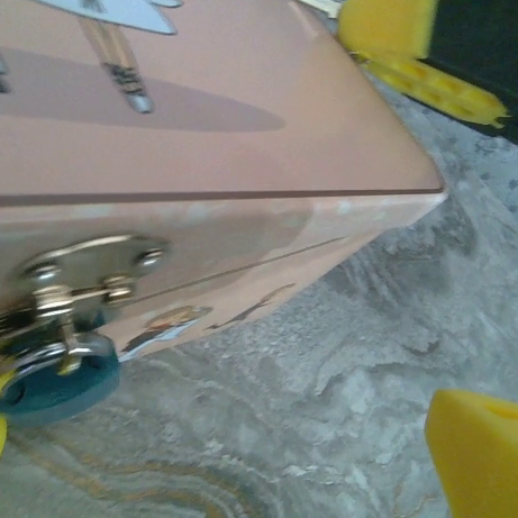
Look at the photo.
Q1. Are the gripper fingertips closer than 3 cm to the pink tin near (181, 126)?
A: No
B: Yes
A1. A

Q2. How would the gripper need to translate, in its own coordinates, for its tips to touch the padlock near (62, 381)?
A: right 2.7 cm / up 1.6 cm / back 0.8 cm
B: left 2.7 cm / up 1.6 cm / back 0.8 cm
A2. B

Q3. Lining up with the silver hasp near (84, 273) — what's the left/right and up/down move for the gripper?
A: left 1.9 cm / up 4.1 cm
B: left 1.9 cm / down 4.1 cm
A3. A

